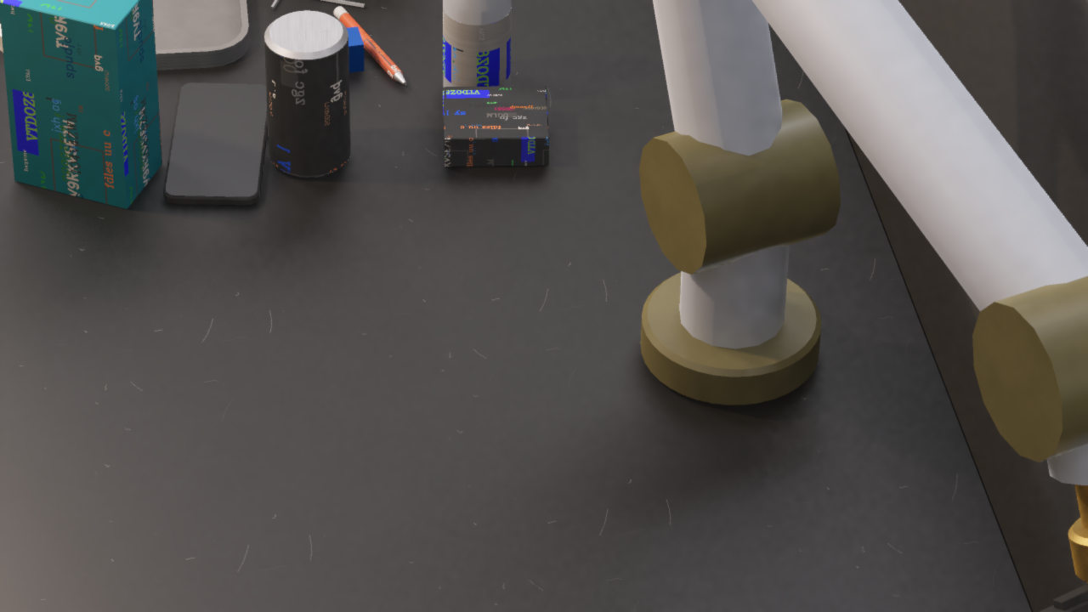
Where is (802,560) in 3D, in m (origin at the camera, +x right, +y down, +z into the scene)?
(0.184, 0.181, 2.718)

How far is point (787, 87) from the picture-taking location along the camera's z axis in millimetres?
3172

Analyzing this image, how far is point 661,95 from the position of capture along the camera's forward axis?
124.39 inches

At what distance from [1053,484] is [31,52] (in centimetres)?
85.2

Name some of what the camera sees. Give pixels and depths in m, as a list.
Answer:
- can (308, 93): 3.007 m

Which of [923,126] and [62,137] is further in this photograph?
[62,137]

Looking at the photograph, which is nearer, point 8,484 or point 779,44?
point 8,484

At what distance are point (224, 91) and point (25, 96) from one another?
0.205 meters

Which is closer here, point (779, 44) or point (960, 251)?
point (960, 251)

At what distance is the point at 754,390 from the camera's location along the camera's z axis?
9.312ft

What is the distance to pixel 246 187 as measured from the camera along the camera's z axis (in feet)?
9.970

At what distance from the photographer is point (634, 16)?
324.9cm

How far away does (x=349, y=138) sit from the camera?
3069mm

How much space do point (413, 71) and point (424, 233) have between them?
8.69 inches

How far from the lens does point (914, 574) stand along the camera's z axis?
8.886 feet

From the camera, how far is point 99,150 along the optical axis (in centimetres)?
300.0

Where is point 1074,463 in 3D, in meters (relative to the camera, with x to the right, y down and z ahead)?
(0.329, 0.098, 2.373)

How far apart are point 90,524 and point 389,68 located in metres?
0.593
